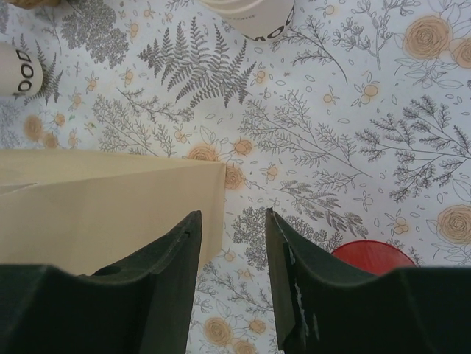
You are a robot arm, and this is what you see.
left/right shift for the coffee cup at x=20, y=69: Left 11.3 inches
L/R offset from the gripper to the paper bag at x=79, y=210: Left 3.0 inches
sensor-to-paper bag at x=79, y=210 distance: 5.5 inches
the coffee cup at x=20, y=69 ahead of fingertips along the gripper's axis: 10.8 inches
